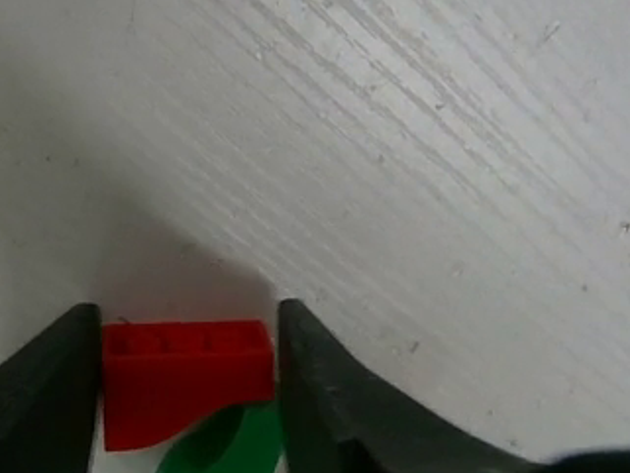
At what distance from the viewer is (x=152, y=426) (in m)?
0.140

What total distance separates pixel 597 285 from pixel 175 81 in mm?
98

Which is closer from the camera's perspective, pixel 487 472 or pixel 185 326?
pixel 487 472

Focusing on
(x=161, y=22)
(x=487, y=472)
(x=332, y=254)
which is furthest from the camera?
(x=332, y=254)

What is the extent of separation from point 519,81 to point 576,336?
0.057 meters

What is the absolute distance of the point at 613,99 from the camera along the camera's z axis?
0.526ft

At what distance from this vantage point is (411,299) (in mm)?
162

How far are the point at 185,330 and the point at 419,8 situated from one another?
2.93 inches

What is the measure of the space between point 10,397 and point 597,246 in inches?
4.88

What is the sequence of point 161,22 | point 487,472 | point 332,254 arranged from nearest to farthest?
point 487,472 → point 161,22 → point 332,254

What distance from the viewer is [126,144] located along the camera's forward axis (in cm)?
13.9

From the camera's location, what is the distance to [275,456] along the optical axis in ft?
0.489

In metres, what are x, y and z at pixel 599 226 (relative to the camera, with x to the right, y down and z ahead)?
(0.058, -0.002, 0.168)

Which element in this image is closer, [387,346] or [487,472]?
[487,472]

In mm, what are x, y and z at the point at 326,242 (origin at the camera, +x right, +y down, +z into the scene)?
(2, 1, 154)

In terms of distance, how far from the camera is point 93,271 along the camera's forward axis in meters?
0.144

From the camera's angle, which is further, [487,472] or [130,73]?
[130,73]

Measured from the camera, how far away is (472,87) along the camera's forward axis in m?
0.152

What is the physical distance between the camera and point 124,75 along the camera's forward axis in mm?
136

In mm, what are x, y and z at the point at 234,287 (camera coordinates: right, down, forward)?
(-16, 10, 152)

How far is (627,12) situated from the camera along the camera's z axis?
15.6 cm

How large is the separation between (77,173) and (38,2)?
3.1 centimetres
